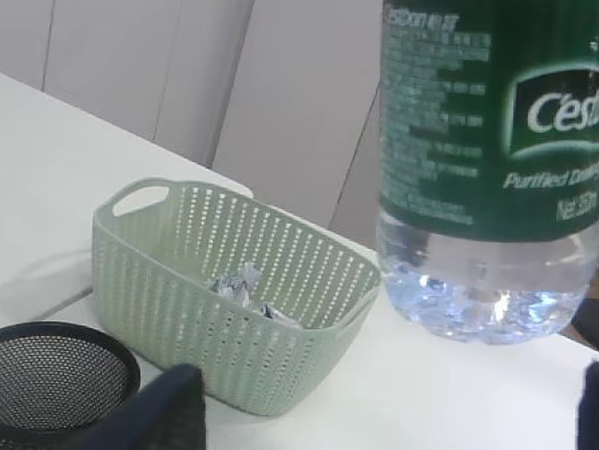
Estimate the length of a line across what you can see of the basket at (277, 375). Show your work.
True size ≈ 21.0 cm
Edge pixels: (94, 227), (343, 352)
Size in the image = √((343 − 94)² + (352 − 227)²) = 279 px
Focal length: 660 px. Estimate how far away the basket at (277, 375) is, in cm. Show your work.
Depth = focal length × true size ÷ size in the image = 660 × 21.0 ÷ 279 = 49.7 cm
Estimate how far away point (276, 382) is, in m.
0.486
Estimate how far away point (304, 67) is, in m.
1.897
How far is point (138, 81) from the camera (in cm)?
146.7
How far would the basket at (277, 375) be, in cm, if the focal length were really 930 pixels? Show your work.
Depth = focal length × true size ÷ size in the image = 930 × 21.0 ÷ 279 = 70.0 cm
